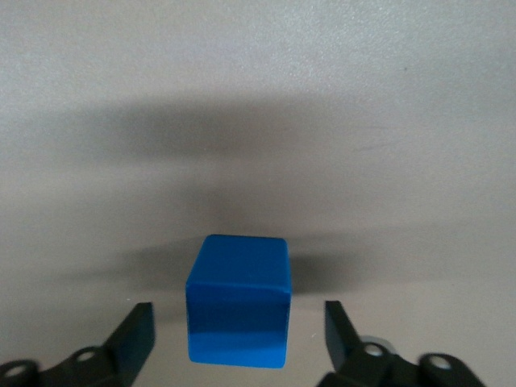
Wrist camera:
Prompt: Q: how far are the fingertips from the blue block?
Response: 2.2 centimeters

